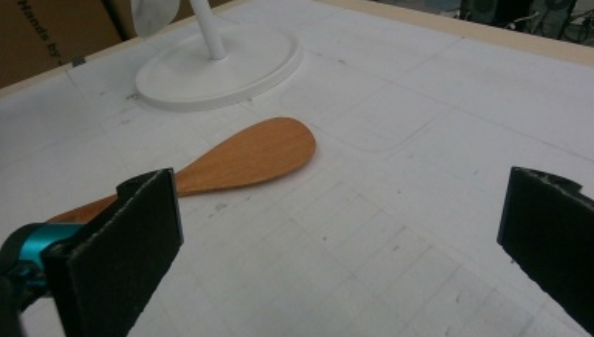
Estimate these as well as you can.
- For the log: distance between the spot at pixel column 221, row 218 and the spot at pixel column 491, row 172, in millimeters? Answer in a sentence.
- As the crow flies, the spot at pixel column 221, row 218 to the spot at pixel column 491, row 172 is 194 mm.
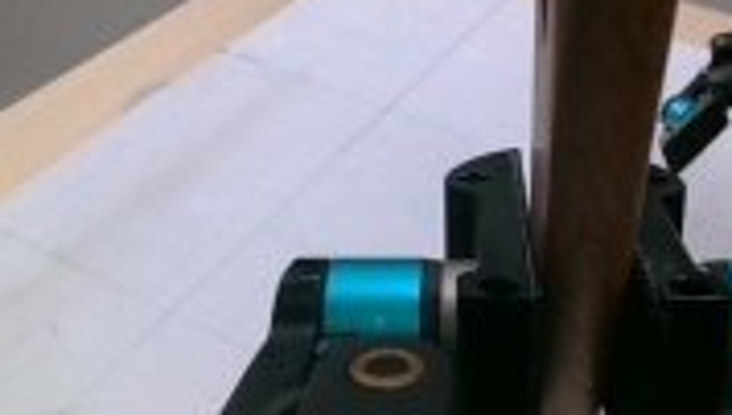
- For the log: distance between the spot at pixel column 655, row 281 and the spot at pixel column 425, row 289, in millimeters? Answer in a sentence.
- As the crow flies, the spot at pixel column 655, row 281 to the spot at pixel column 425, row 289 is 22 mm.
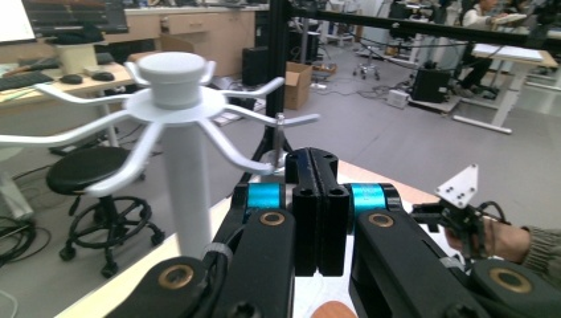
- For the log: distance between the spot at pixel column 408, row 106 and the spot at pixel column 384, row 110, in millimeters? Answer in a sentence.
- As the crow flies, the spot at pixel column 408, row 106 to the spot at pixel column 384, row 110 is 365 mm.
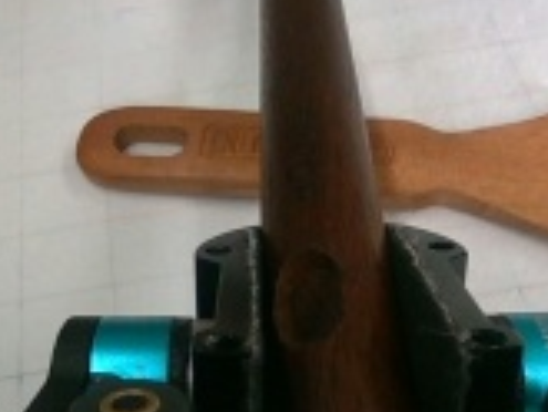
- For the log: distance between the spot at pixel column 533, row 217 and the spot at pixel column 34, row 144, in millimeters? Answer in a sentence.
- As the crow flies, the spot at pixel column 533, row 217 to the spot at pixel column 34, row 144 is 134 mm.
